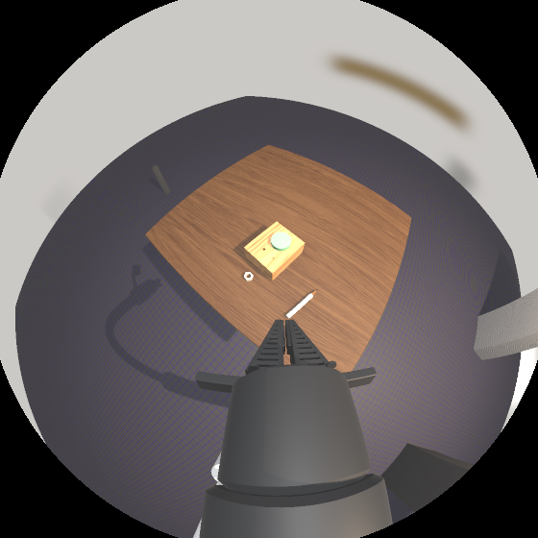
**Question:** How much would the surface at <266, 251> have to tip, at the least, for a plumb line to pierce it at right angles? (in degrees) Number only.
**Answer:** 2

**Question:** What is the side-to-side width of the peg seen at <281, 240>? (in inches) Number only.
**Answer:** 1.8

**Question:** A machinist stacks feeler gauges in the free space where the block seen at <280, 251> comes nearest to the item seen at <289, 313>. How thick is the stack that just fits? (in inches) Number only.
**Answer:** 3.2

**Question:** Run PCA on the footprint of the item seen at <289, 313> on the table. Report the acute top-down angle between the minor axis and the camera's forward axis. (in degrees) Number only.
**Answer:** 40

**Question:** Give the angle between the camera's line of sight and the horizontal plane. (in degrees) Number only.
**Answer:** 65

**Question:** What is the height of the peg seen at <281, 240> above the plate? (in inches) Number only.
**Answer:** 0.4

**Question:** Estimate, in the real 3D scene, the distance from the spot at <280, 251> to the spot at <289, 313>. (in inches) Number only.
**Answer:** 5.5

